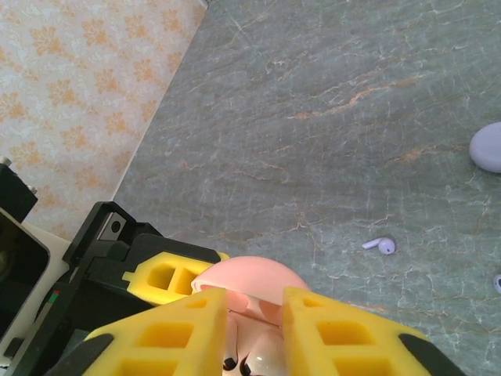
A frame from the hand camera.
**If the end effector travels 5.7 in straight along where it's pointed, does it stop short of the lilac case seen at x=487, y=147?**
yes

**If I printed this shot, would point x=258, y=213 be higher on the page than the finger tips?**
Yes.

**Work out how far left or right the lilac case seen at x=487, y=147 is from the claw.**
About 8.6 in to the right.

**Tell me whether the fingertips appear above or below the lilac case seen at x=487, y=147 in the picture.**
The fingertips appear below the lilac case seen at x=487, y=147 in the picture.

